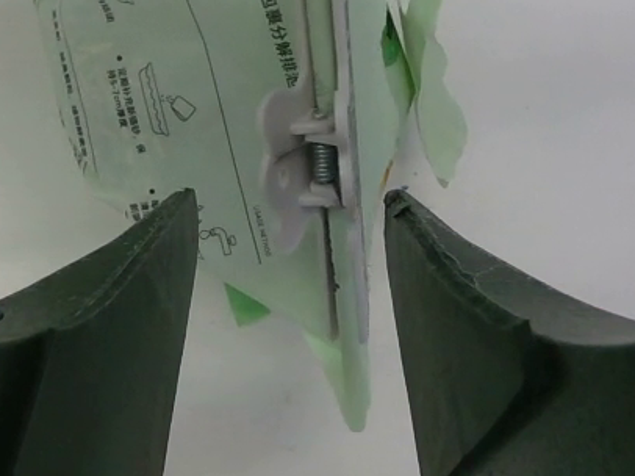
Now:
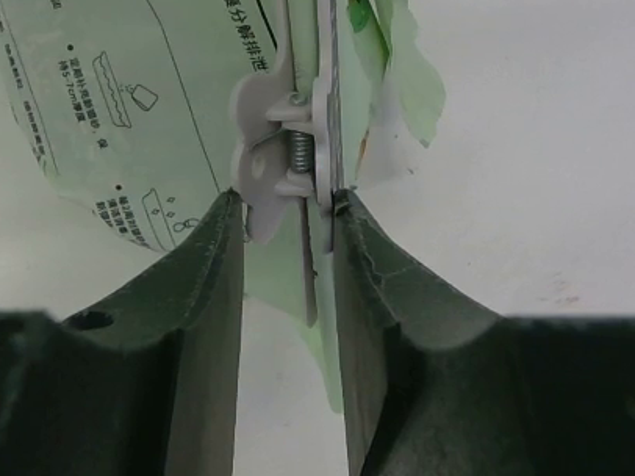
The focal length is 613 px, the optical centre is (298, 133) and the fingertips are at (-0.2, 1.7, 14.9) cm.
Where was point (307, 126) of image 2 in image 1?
[329, 137]
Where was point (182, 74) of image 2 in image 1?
[219, 88]
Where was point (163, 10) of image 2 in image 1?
[207, 27]
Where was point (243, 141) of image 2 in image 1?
[269, 152]
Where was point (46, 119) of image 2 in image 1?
[91, 123]
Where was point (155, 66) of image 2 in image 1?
[195, 79]
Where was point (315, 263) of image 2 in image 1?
[336, 276]
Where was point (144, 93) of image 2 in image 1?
[183, 104]
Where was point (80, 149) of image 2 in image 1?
[120, 153]
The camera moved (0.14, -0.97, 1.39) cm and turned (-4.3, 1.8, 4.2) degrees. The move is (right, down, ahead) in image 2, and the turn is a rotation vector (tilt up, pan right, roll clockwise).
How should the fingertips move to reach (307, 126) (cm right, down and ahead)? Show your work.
In image 1: (329, 137)
Lens distortion: small
With the camera's turn undone = (329, 137) rotated by (4.3, -1.8, -4.2) degrees = (308, 89)
Disparity in y = 89 - 126 = -37 px
Pixels from centre = 89 - 133 = -44 px
Depth = (focal length * move down - pixels from centre * move ahead) / disparity = (613 * (-0.97) - (-44) * 1.39) / (-37) = (-594.61 - (-61.16)) / (-37) = -533.45 / (-37) = 14.4 cm
Right of the camera = (x - centre x) * depth / focal length = (307 - 298) * 14.4 / 613 = 0.2 cm
Down from the camera = (y - centre y) * depth / focal length = (126 - 133) * 14.4 / 613 = -0.2 cm
Offset = (right, down, depth) - fingertips = (0.2, -0.2, 14.4) - (-0.2, 1.7, 14.9) = (0.4, -1.9, -0.5) cm
Would closing now pinch that exact spot? maybe
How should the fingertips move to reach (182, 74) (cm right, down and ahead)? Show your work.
In image 1: (219, 88)
Lens distortion: small
With the camera's turn undone = (219, 88) rotated by (4.3, -1.8, -4.2) degrees = (194, 48)
Disparity in y = 48 - 74 = -26 px
Pixels from centre = 48 - 133 = -85 px
Depth = (focal length * move down - pixels from centre * move ahead) / disparity = (613 * (-0.97) - (-85) * 1.39) / (-26) = (-594.61 - (-118.15)) / (-26) = -476.46 / (-26) = 18.3 cm
Right of the camera = (x - centre x) * depth / focal length = (182 - 298) * 18.3 / 613 = -3.5 cm
Down from the camera = (y - centre y) * depth / focal length = (74 - 133) * 18.3 / 613 = -1.8 cm
Offset = (right, down, depth) - fingertips = (-3.5, -1.8, 18.3) - (-0.2, 1.7, 14.9) = (-3.3, -3.5, 3.4) cm
Would closing now pinch that exact spot? no
